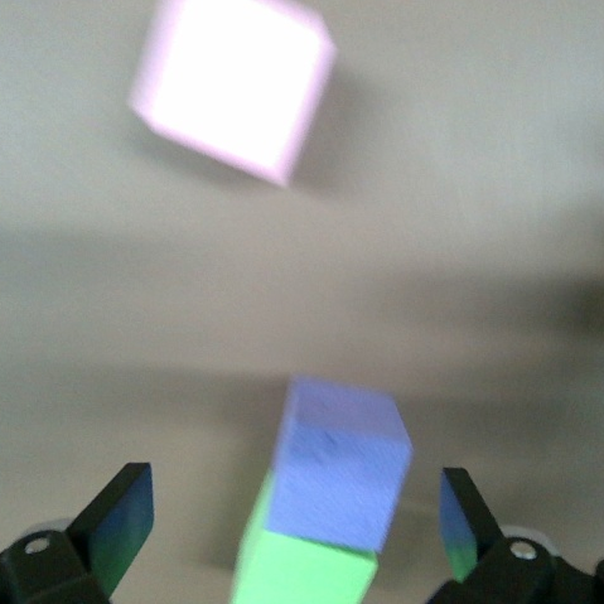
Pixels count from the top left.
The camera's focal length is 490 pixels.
Only counting the approach direction, the purple block seen at (339, 464) is forward of the fingertip plane by 66 millimeters.
Seen from the wrist camera, the pink block seen at (233, 81) is offset from the fingertips by 27 millimeters left.
Relative to the end effector, the purple block seen at (339, 464) falls on the right.
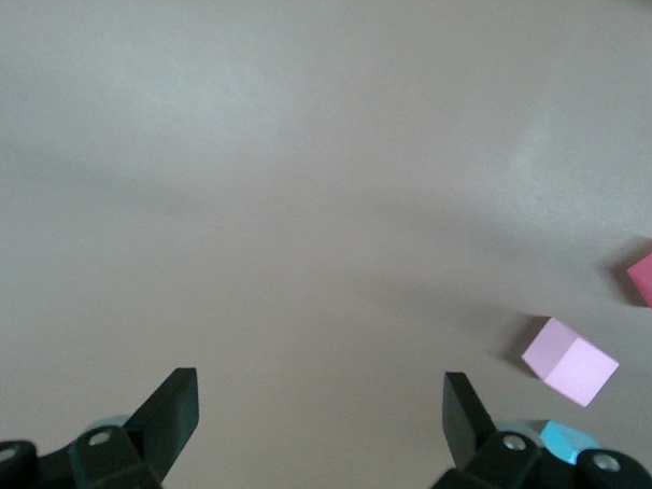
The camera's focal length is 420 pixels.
Only counting the approach direction, the pink block seen at (570, 360) is forward of the fingertip plane by 280 millimeters.
Seen from the wrist camera, the pink block seen at (570, 360) is offset from the fingertips by 253 millimeters right.
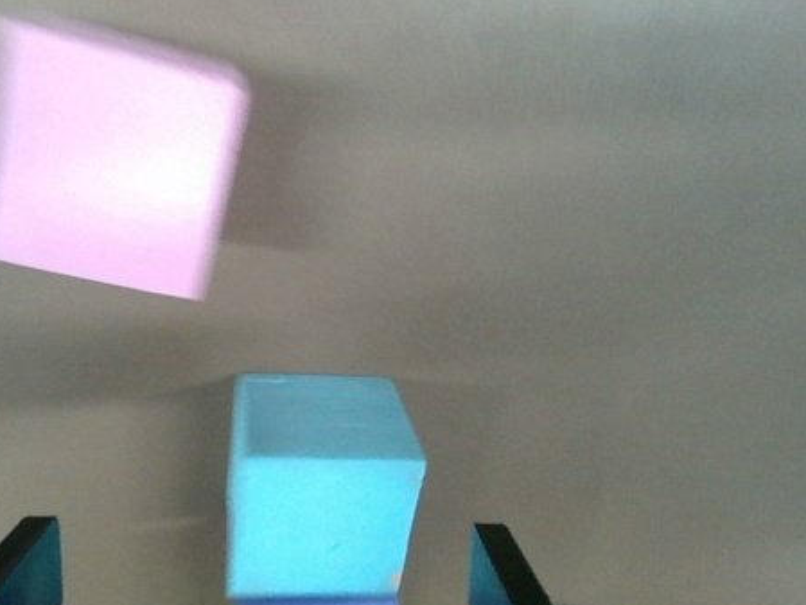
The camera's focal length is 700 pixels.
Only counting the approach direction, the light blue foam cube seen at (324, 485) is forward of the fingertip plane by 56 millimeters.
Seen from the wrist camera, the light blue foam cube seen at (324, 485) is offset from the fingertips by 14 millimeters right.
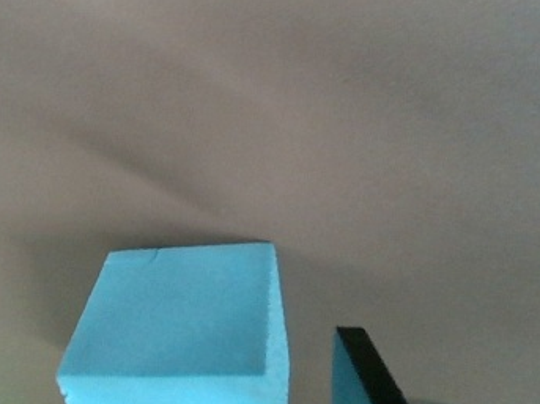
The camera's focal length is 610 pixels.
Only counting the approach direction, the light blue block seen at (180, 371) is forward of the fingertip plane by 6 millimeters.
Seen from the wrist camera, the light blue block seen at (180, 371) is offset from the fingertips by 7 millimeters right.
